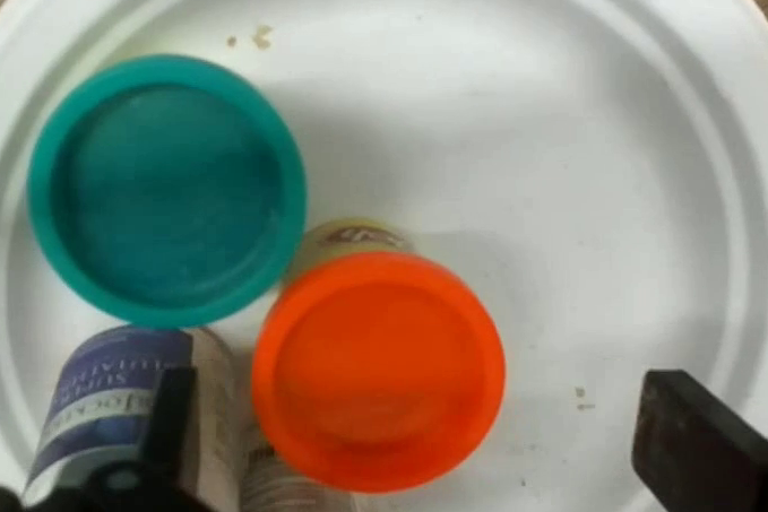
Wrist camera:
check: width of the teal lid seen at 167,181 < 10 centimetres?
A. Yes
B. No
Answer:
A
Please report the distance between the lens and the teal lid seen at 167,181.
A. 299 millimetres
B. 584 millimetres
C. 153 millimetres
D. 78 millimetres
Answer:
C
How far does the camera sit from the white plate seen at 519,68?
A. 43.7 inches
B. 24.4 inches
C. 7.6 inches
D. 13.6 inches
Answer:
C
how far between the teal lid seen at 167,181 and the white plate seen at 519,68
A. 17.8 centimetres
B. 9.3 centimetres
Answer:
B
